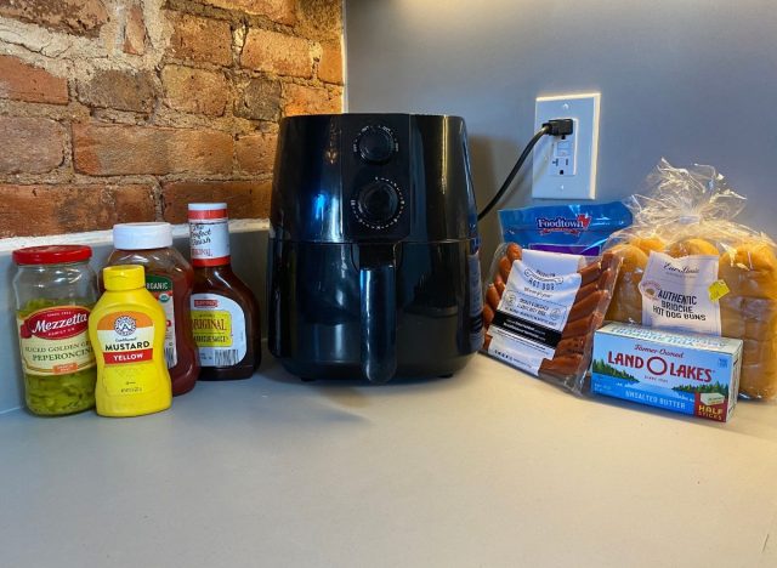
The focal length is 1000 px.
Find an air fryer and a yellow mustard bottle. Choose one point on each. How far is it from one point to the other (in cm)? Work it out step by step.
Air fryer: at (374, 248), depth: about 105.4 cm
Yellow mustard bottle: at (129, 346), depth: about 102.3 cm
Difference in the image plane: about 27.2 cm
Depth difference = 105.4 - 102.3 = 3.1 cm
Straight-line distance = sqrt(difference in the image plane^2 + depth difference^2) = sqrt(27.2^2 + 3.1^2) = 27.4 cm
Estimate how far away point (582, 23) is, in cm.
117.5
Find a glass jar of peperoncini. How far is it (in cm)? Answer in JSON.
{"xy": [56, 327], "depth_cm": 101.5}
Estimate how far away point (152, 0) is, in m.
1.154
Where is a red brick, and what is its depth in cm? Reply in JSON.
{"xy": [149, 149], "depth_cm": 116.9}
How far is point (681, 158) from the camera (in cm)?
112.8
